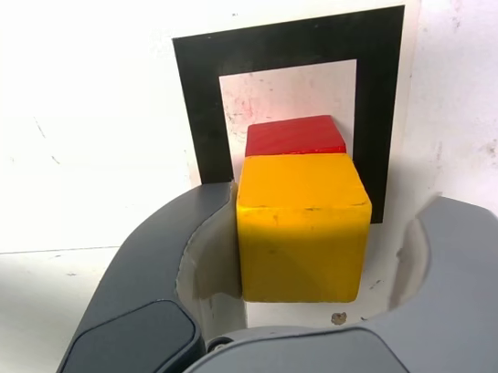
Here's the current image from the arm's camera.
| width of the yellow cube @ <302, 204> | 3.9 centimeters |
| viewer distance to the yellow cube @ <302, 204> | 10.6 centimeters |
